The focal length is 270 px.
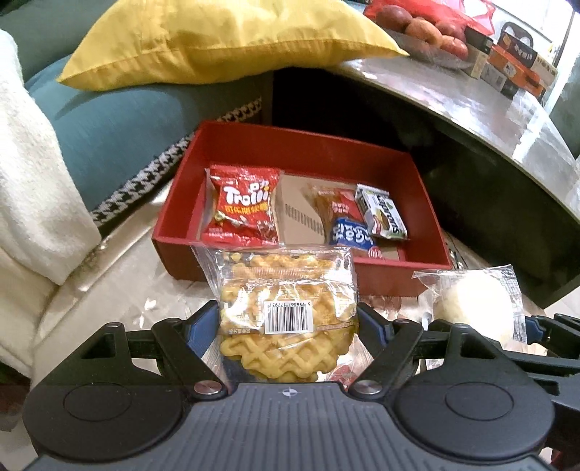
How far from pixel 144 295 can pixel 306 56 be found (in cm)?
31.4

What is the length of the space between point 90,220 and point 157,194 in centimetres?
9.5

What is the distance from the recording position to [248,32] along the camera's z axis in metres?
0.225

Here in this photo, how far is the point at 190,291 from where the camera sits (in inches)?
10.35

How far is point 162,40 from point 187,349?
1.001 ft

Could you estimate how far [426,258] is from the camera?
0.282 m

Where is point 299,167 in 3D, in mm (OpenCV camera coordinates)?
(16, -107, 371)

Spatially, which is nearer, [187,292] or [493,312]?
[493,312]

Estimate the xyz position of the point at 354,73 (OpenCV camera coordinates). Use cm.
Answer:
(8.4, -21.8, 28.9)

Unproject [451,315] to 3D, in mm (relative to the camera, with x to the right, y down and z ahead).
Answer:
(101, 44, 141)

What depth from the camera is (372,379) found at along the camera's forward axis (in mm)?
63

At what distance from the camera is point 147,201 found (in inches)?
11.59

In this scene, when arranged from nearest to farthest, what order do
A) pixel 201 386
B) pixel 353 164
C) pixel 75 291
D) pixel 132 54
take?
1. pixel 201 386
2. pixel 132 54
3. pixel 75 291
4. pixel 353 164

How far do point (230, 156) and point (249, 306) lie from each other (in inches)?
10.73

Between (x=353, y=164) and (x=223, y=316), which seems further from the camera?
(x=353, y=164)

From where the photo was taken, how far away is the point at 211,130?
0.319m

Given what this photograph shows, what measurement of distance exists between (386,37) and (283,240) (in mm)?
282

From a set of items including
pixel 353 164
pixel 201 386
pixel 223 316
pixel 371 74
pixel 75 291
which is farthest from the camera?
pixel 353 164

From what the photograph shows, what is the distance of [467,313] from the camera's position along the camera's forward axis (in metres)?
0.135

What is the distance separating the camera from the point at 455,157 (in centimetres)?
29.3

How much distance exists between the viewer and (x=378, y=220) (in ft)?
1.009

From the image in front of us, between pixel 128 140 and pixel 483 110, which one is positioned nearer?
pixel 128 140

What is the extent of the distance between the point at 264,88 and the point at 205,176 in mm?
184
